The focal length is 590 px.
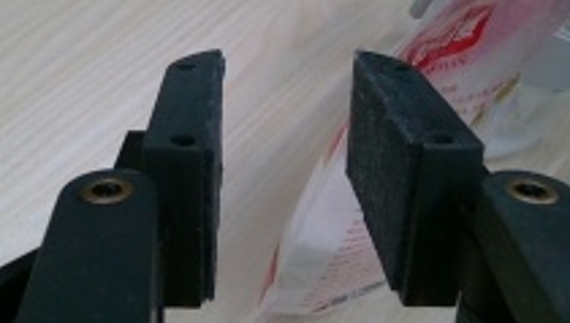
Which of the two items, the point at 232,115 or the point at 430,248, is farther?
the point at 232,115

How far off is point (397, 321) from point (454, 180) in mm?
223

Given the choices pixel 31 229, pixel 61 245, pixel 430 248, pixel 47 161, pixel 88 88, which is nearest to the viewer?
pixel 61 245

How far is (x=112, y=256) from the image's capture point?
6.3 cm

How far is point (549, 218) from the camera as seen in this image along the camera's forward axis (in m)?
0.07

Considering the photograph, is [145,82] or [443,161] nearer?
[443,161]

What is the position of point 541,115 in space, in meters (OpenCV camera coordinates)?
(0.142, -0.026, 0.334)

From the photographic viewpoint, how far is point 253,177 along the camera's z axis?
0.32 m

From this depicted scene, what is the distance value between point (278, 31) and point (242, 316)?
195 mm

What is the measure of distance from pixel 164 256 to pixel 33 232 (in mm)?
220

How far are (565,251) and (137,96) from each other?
11.55 inches

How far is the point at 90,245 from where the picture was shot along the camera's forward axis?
6.5cm

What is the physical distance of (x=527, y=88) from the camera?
0.31m

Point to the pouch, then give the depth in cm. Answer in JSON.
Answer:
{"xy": [492, 28], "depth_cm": 14.8}

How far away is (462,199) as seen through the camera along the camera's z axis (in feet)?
0.27

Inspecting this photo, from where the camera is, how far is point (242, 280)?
0.935ft

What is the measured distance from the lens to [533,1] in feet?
0.48

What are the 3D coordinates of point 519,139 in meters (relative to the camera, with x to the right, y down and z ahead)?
(0.137, -0.014, 0.354)
